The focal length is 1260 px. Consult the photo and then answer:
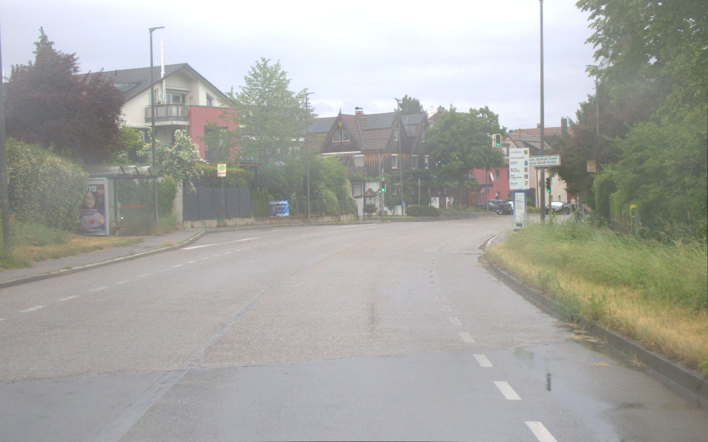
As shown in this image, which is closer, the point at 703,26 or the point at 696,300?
the point at 696,300

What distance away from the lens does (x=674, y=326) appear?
12.9m

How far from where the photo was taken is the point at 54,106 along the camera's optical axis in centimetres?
4400

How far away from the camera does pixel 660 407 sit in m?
9.74

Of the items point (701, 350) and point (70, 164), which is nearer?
point (701, 350)

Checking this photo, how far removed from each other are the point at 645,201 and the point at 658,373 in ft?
105

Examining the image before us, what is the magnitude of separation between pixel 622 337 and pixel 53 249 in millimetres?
19664

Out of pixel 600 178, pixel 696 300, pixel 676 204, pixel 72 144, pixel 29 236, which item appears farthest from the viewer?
pixel 600 178

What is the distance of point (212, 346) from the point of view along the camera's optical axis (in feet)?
43.7

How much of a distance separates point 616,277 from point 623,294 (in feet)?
7.42

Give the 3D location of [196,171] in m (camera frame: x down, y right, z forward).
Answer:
(-2.11, -7.24, 58.85)

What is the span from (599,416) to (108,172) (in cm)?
3720

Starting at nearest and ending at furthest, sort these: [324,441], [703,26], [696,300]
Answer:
[324,441] < [696,300] < [703,26]

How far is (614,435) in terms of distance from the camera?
848 cm

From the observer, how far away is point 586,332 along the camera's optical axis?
15.0m

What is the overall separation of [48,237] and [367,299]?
14532 millimetres

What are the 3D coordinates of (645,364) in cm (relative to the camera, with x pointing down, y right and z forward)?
(140, 281, 1205)

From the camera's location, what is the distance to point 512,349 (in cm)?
1346

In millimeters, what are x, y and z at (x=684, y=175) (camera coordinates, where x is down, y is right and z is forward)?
(-1131, 9188, 34854)

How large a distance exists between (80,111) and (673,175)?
2103cm

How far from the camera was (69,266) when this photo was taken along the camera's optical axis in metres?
25.8

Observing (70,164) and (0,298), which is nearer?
(0,298)

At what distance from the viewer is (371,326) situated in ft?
50.9
